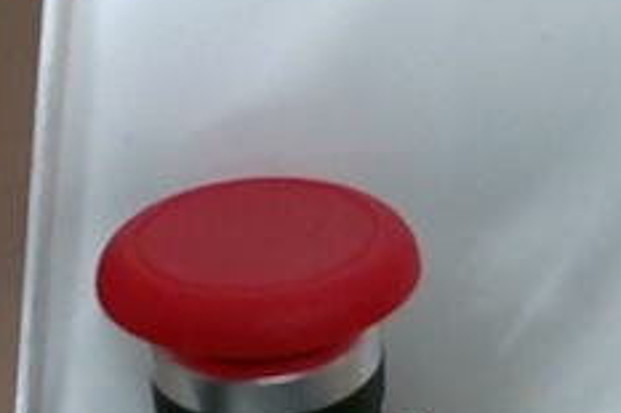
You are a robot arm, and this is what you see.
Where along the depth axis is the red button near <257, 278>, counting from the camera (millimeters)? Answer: 124 mm.
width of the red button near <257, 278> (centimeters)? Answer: 4.0 cm.
